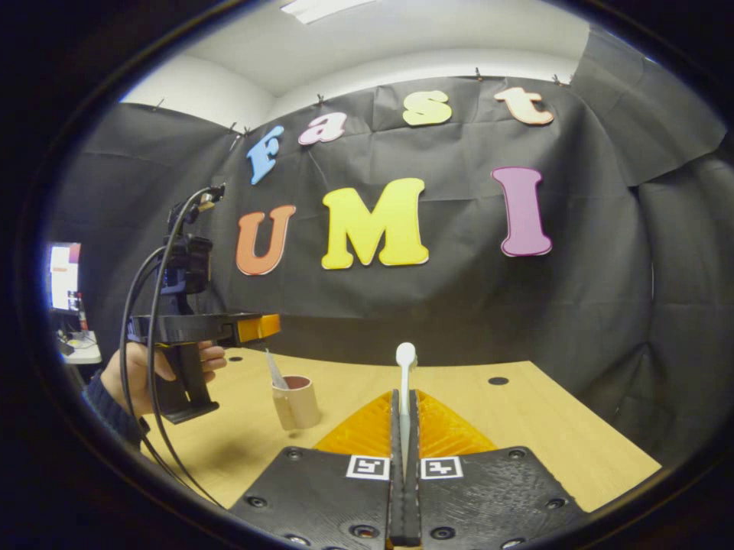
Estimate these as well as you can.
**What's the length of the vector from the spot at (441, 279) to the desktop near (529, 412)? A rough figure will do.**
approximately 18 in

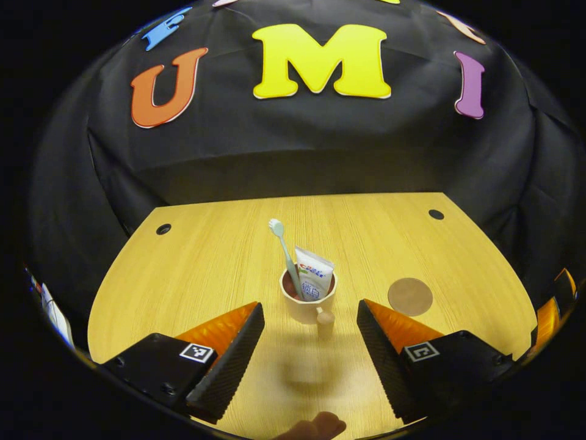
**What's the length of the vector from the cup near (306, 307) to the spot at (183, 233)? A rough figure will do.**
approximately 16 in

